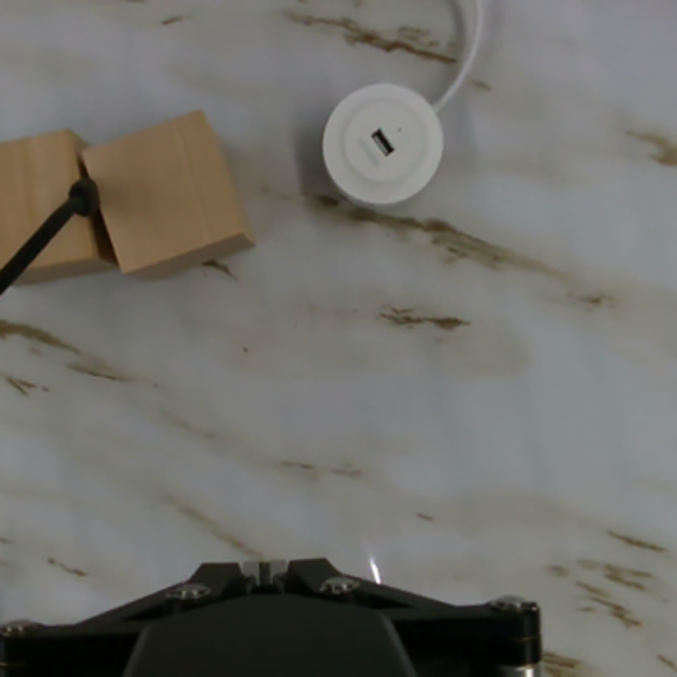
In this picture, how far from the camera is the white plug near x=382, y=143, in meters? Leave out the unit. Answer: 0.421
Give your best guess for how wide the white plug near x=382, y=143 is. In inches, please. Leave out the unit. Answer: 2.3
